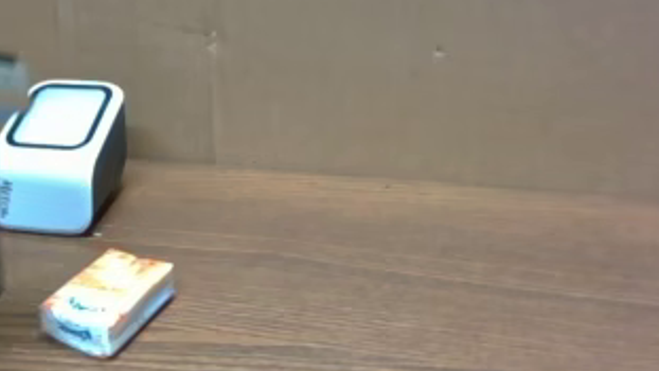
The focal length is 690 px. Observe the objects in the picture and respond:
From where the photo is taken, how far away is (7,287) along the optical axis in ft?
1.446

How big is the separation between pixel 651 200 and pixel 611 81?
11.0cm

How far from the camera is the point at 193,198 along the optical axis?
1.907 feet

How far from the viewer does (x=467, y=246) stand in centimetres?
53.1

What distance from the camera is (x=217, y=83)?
0.620 m

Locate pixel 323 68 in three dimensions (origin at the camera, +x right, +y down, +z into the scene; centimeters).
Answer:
(-0.8, -10.1, 60.6)

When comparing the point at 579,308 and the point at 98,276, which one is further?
the point at 579,308

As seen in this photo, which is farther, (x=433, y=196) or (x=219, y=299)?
(x=433, y=196)

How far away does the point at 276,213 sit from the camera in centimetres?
56.4

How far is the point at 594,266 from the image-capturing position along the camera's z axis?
51.7 cm

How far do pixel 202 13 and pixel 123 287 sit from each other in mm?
288

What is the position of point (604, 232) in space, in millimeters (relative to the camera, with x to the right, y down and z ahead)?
(206, 36, 566)

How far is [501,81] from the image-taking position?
1.961 ft

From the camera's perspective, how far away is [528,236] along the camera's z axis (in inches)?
21.69

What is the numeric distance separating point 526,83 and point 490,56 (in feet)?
0.123

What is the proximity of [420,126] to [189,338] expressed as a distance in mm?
303

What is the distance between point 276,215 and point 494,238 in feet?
0.549

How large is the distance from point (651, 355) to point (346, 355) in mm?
175

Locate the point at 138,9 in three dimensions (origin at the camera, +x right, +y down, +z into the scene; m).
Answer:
(-0.171, -0.158, 0.598)

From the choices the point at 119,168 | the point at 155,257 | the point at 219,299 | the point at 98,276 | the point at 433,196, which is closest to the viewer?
the point at 98,276

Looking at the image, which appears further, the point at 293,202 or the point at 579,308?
the point at 293,202

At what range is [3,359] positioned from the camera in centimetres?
37.3

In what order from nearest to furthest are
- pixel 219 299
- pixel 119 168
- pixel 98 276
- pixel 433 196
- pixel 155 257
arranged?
pixel 98 276 < pixel 219 299 < pixel 155 257 < pixel 119 168 < pixel 433 196
